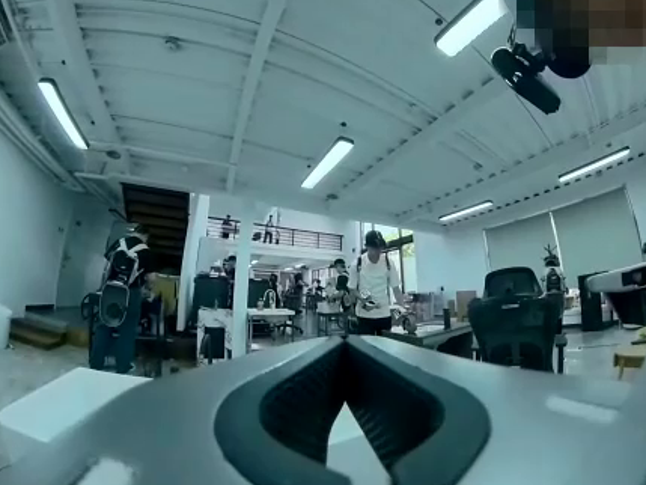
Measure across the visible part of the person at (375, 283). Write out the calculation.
Real size ≈ 47.9 cm
Endpoints: (350, 283), (396, 283)
Size in the image = 396 - 350 = 46 px
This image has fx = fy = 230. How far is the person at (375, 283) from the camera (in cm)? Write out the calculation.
Distance from the camera = focal length × real size / size in the image = 230 × 47.9 / 46 = 239.5 cm
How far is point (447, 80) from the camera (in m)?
1.83
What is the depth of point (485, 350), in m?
1.20
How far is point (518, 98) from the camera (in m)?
1.89
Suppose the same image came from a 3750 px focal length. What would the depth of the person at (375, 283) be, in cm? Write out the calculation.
Distance from the camera = focal length × real size / size in the image = 3750 × 47.9 / 46 = 3904.9 cm
